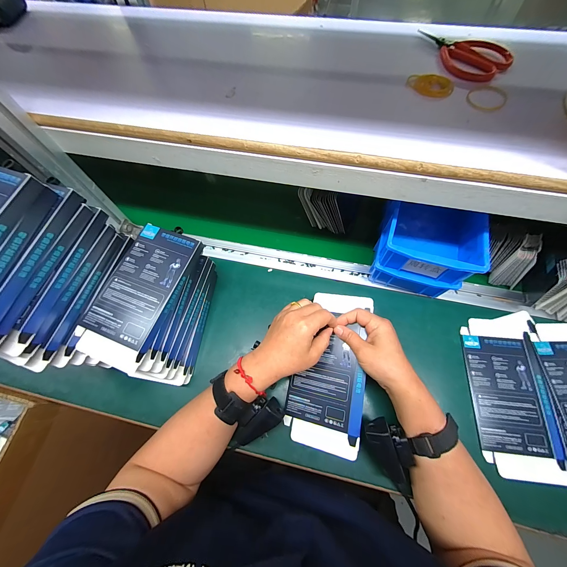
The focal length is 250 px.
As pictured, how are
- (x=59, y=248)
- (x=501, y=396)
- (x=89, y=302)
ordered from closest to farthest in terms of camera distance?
1. (x=59, y=248)
2. (x=89, y=302)
3. (x=501, y=396)

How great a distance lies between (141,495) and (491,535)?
0.377 m

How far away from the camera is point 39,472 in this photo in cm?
39.6

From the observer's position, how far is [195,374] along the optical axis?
41.1 centimetres

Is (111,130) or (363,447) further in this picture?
(363,447)

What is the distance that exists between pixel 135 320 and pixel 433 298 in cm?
48.2

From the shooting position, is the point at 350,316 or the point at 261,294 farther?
the point at 261,294

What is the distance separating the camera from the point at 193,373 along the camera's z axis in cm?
41.1

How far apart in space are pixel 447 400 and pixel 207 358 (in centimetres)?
39.6

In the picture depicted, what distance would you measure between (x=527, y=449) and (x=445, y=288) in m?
0.248

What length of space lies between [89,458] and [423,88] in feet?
2.729

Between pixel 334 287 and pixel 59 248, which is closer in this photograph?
pixel 59 248

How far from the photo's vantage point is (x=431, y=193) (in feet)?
0.975

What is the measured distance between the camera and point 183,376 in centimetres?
38.3

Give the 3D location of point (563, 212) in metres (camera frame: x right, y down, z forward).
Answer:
(0.317, -0.080, 0.281)

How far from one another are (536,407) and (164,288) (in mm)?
566

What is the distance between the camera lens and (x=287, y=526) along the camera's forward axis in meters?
0.249

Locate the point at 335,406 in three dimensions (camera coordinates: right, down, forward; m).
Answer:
(0.075, 0.176, 0.355)

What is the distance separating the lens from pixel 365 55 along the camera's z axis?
40.0 centimetres

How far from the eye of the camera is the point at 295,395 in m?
0.379

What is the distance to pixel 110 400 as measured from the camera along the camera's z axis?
0.395 meters

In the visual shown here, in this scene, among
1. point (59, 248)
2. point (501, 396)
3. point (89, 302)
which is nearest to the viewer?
point (59, 248)

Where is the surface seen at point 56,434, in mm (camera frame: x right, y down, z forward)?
(-380, 253, 416)
